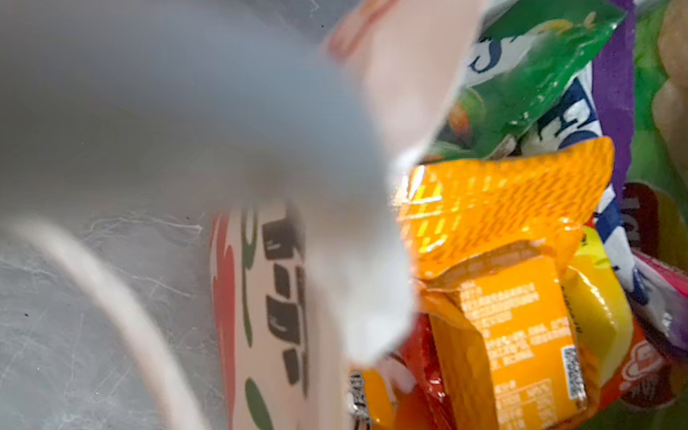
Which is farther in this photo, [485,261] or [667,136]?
[667,136]

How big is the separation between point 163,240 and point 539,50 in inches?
8.24

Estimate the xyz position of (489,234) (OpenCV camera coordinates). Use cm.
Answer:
(3.6, 0.5, 14.2)

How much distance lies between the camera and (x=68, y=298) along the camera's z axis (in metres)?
0.280

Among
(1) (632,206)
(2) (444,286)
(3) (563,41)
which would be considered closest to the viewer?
(2) (444,286)

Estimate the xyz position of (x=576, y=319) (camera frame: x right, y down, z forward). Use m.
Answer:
(0.067, 0.029, 0.162)

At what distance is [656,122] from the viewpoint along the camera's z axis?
0.200 m

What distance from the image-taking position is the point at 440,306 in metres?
0.137

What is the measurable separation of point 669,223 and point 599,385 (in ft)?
0.208

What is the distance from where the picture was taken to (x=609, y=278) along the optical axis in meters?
0.162

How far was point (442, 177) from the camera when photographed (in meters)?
0.131

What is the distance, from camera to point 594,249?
16.3cm

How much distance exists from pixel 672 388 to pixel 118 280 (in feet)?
0.829

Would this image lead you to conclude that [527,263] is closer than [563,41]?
Yes

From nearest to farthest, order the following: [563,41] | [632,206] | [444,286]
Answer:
[444,286] < [563,41] < [632,206]

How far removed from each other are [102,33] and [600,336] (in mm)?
287

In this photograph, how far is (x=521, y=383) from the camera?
0.454ft

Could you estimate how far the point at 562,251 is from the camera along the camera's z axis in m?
0.154

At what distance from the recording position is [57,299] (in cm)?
27.9

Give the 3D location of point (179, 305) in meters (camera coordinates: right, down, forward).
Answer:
(-0.093, 0.048, 0.294)

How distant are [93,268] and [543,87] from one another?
23.3 cm

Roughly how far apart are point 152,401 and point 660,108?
0.261 metres
